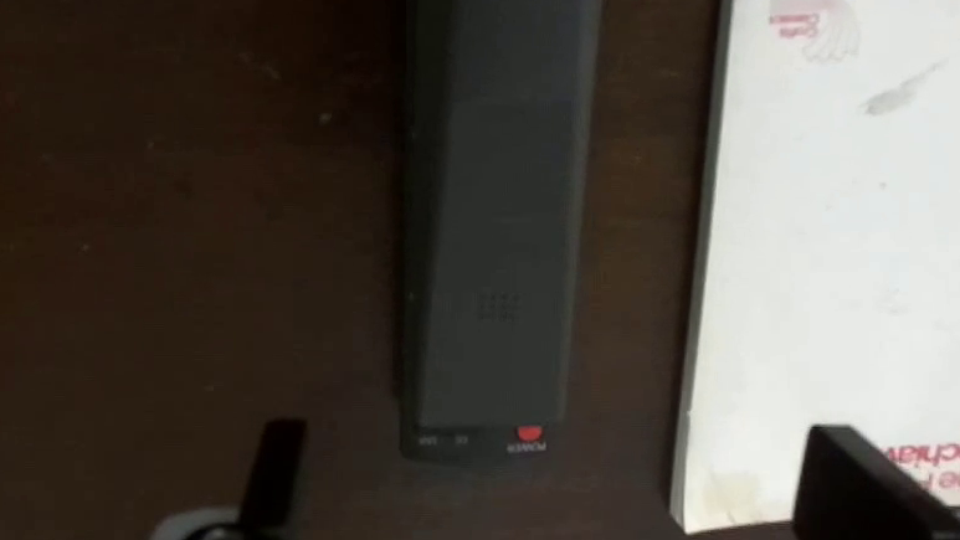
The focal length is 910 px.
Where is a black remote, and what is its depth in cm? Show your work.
Location: (503, 180)
Edge pixels: (402, 174), (584, 180)
Size in pixels = √((584 − 402)² + (180 − 174)²) = 182 px
Actual size ≈ 5.1 cm
Depth = focal length × actual size / size in pixels = 910 × 5.1 / 182 = 25.5 cm
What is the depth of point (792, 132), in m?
0.272
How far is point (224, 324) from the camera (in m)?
0.298
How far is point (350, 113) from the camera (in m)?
0.270
